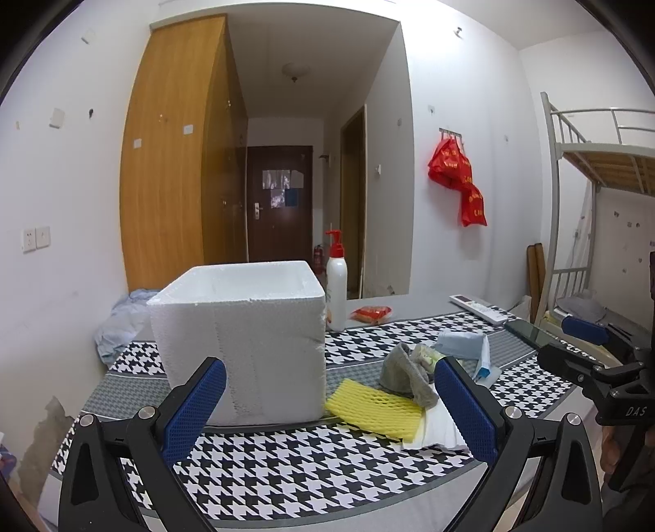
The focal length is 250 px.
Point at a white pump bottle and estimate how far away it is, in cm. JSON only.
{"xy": [337, 291], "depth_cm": 48.1}
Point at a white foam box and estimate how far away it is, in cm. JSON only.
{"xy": [242, 340], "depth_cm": 22.2}
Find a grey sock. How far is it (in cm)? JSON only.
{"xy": [405, 375], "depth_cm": 29.9}
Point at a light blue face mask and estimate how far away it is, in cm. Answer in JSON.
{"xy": [461, 344], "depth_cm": 38.3}
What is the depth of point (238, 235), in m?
2.851
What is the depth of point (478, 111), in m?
1.339
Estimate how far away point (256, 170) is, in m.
3.505
